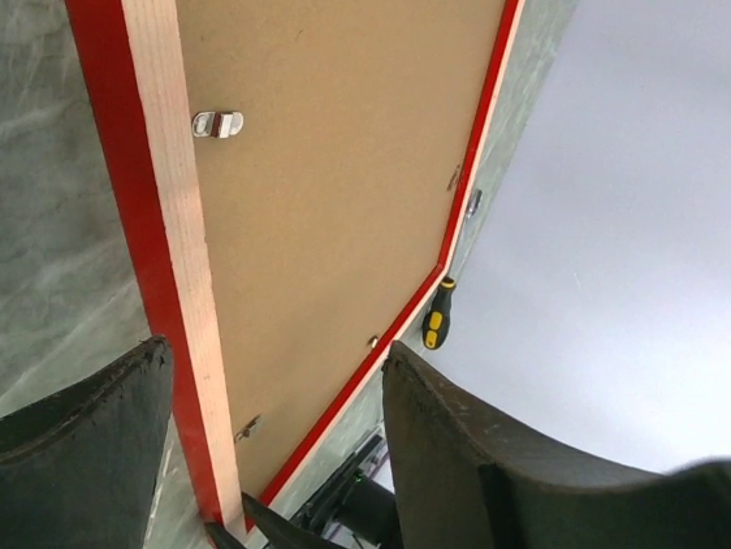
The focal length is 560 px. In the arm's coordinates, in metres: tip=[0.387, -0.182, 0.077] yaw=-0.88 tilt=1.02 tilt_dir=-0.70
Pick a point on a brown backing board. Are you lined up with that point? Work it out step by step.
Brown backing board: pixel (341, 51)
Going straight down, the gripper lands at: (106, 261)
Error right in the image ~ 0.117 m
Error up in the image ~ 0.032 m
Image right, in the arm's axes = (cos(yaw), sin(yaw)) = (cos(-0.88), sin(-0.88)) = (0.637, -0.771)
Image up, in the arm's axes = (-sin(yaw), cos(yaw)) = (0.771, 0.637)
Move = error right * image right + error up * image up = 0.117 * (0.637, -0.771) + 0.032 * (0.771, 0.637) = (0.099, -0.070) m
Target = tip + move = (0.387, -0.182) + (0.099, -0.070) = (0.486, -0.252) m
Distance to move = sqrt(0.099**2 + (-0.070)**2) = 0.121 m
Lined up (within 0.02 m)? 0.121 >= 0.02, so no
